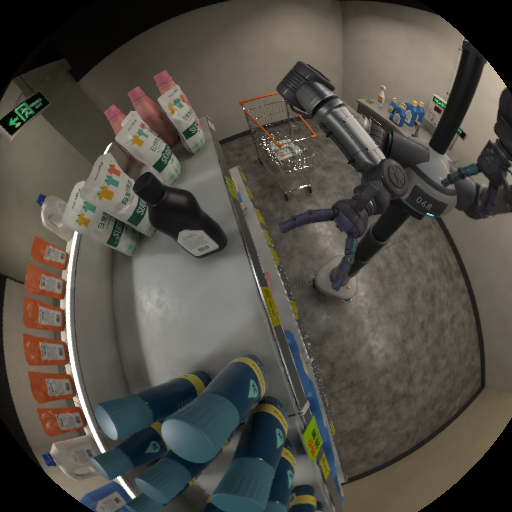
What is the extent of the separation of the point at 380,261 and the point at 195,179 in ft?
6.344

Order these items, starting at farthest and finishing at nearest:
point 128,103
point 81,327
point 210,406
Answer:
point 128,103, point 81,327, point 210,406

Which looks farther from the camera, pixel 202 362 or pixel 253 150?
pixel 253 150

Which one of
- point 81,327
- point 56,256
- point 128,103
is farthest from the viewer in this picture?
point 128,103

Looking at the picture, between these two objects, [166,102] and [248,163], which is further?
[248,163]

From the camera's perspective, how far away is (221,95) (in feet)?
6.436

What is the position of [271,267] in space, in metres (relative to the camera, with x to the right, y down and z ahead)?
(0.072, 0.053, 0.840)

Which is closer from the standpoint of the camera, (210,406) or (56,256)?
(210,406)

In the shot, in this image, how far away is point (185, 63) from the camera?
1.307m

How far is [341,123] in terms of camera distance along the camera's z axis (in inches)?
7.68

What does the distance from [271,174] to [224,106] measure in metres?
1.478

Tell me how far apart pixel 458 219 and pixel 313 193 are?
2.014 meters

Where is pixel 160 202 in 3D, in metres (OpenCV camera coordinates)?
(-0.143, -0.080, 0.239)

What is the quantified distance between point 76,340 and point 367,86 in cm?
378.4

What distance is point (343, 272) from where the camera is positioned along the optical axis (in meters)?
0.207

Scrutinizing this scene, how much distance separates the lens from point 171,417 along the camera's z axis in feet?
0.329

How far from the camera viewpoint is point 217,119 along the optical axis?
7.680 feet

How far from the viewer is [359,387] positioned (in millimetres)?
1283

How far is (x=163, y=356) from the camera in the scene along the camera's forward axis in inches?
14.63

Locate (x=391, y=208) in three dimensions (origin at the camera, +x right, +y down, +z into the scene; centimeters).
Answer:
(46.7, -16.4, 49.3)

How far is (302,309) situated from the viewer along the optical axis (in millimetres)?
1694

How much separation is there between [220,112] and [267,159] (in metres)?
1.141

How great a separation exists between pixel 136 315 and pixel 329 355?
1.687m
